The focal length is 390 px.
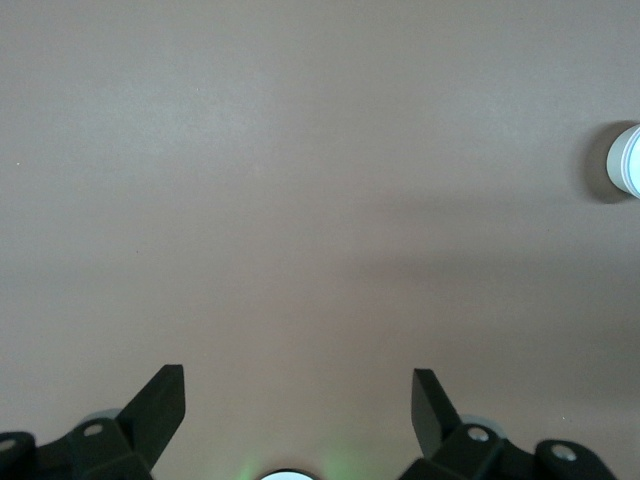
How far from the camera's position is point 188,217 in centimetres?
57.7

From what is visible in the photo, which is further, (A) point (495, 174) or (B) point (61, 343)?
(B) point (61, 343)

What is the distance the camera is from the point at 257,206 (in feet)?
1.886

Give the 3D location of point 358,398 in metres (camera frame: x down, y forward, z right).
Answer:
(0.254, 0.636, 0.058)

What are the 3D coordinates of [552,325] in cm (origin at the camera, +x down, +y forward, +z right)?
(12.9, 61.2, 36.5)

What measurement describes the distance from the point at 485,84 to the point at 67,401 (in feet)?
2.686

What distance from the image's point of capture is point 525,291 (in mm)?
602

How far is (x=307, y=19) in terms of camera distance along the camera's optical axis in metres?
0.525

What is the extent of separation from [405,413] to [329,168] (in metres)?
0.417

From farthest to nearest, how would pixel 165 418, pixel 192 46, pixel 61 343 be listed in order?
1. pixel 61 343
2. pixel 192 46
3. pixel 165 418

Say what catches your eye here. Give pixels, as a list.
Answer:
- white bowl [627,161]

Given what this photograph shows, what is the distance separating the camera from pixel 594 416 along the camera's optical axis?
64.2cm

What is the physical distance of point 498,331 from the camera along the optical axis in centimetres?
61.4

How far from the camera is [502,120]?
0.553 meters

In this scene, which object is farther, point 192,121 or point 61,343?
point 61,343

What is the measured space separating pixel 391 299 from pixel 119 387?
46.6cm

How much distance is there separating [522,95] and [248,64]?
38.9 cm

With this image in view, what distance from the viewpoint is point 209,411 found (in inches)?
25.23
